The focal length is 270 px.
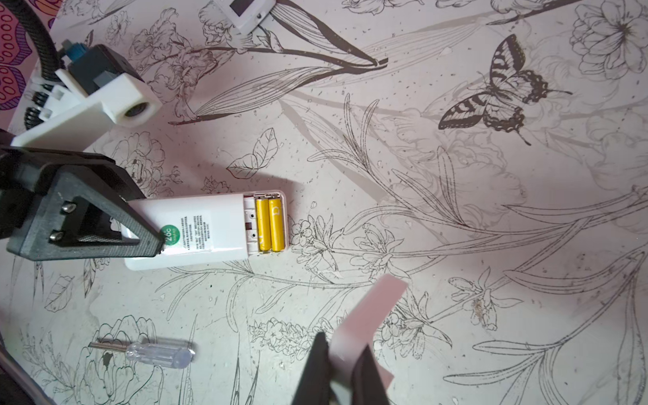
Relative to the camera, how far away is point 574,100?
0.185 metres

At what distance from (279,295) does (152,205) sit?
0.412ft

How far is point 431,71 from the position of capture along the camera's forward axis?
229 mm

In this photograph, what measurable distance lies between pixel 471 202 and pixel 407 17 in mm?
175

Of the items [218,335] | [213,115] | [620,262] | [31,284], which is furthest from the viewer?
[31,284]

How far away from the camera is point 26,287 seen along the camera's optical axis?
1.294 ft

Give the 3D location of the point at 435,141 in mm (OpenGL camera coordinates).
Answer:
(93, 48, -218)

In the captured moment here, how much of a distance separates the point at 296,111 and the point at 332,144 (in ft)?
0.184

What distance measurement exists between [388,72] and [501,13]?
0.332 feet

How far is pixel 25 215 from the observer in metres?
0.193

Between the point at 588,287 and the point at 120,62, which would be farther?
the point at 120,62

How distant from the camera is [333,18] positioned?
11.00 inches

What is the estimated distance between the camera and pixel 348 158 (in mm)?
245

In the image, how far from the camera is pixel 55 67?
19.8 centimetres

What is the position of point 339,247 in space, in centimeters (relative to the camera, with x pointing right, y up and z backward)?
(1.4, -3.6, -23.3)

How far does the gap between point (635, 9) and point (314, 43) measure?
0.260m

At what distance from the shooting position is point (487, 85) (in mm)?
210

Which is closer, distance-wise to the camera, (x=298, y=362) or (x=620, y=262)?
(x=620, y=262)

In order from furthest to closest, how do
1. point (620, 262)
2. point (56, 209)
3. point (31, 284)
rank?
point (31, 284), point (56, 209), point (620, 262)

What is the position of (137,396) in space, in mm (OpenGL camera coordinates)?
(-188, -184, -289)

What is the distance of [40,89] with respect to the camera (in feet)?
0.652

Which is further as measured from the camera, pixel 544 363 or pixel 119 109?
pixel 119 109

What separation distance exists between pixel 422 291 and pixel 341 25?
25.3 centimetres
